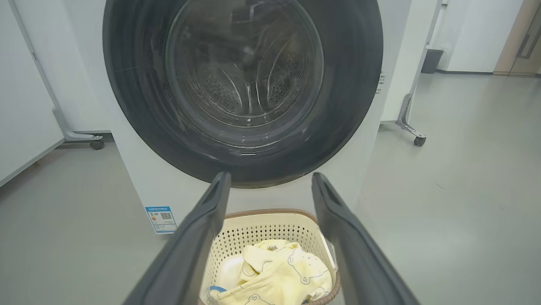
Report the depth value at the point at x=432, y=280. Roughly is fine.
53cm
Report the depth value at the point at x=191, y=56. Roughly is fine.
39cm
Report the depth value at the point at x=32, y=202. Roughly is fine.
76cm
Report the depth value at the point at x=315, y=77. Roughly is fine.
41cm
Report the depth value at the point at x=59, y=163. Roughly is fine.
100cm
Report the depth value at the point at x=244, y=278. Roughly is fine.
44cm
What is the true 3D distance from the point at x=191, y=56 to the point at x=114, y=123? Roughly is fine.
21cm
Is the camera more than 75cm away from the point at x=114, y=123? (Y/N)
N
